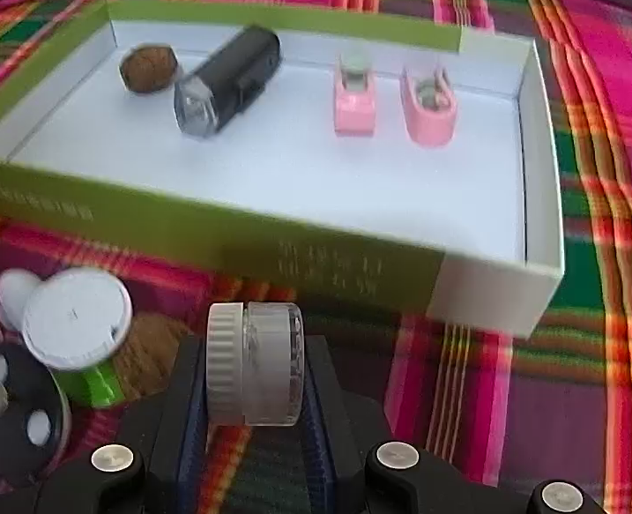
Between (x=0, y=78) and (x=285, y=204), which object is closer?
(x=285, y=204)

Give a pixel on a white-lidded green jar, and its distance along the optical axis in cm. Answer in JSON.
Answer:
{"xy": [79, 322], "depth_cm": 14.3}

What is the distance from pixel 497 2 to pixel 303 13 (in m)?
0.18

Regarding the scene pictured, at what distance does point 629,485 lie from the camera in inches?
5.51

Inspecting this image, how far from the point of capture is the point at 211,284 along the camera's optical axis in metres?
0.19

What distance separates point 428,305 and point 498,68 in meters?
0.15

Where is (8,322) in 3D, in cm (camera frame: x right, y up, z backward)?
(-10.0, -2.3, -15.6)

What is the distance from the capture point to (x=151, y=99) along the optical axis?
10.36 inches

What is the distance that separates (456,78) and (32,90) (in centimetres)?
21.7

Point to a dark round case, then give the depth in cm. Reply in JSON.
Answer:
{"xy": [18, 404], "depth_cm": 13.9}

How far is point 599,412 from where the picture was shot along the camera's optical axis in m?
0.16

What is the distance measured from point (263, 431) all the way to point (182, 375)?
0.06 meters

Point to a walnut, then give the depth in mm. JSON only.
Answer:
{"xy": [153, 342], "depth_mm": 144}

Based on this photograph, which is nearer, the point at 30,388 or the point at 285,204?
the point at 30,388

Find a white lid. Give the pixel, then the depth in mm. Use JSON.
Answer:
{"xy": [256, 363], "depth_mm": 110}

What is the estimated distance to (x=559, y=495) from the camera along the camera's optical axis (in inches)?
2.78

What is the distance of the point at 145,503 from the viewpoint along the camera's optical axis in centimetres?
7.4

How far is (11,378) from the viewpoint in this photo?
14.2 cm

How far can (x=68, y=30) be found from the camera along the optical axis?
25.0cm

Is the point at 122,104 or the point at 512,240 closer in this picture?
the point at 512,240

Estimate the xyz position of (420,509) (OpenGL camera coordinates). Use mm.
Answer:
(15, -36, -70)
